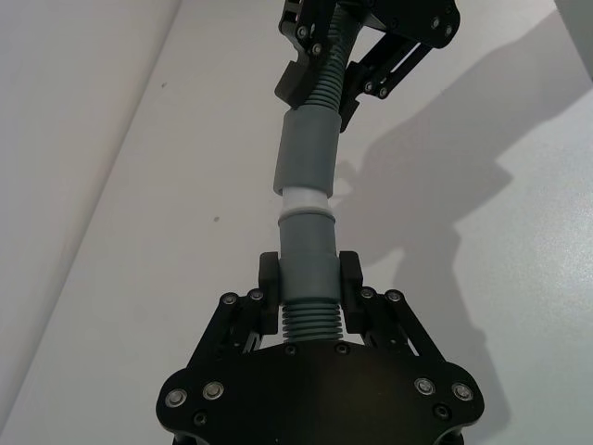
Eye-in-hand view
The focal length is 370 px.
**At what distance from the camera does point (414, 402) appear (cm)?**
About 9.9 centimeters.

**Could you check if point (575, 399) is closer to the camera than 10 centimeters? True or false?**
False

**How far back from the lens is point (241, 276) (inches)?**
Its depth is about 12.5 inches.

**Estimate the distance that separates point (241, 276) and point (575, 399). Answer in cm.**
My estimate is 24.3 centimeters.

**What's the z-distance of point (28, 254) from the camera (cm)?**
Close to 34.1 centimeters.

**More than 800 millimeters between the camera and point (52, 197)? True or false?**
False

